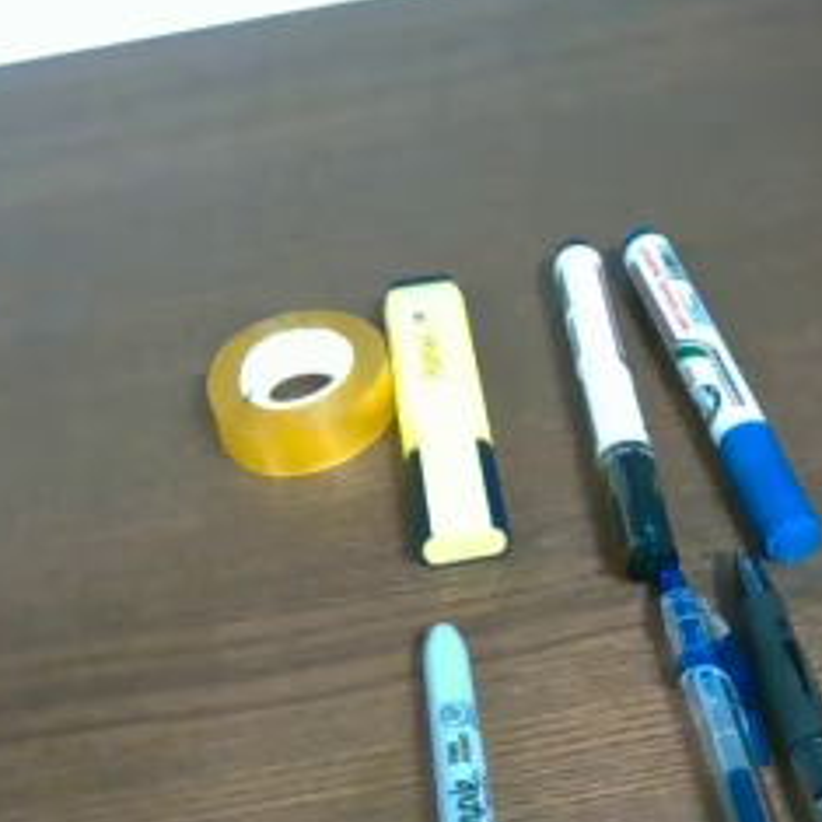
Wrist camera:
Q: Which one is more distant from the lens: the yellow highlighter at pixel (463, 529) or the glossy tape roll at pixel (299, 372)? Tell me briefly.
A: It would be the glossy tape roll.
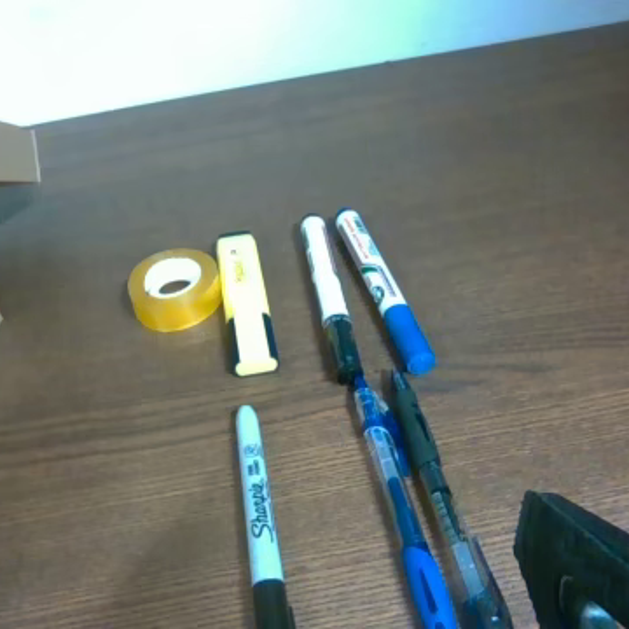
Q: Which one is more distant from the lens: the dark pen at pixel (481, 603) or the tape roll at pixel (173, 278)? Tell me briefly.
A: It would be the tape roll.
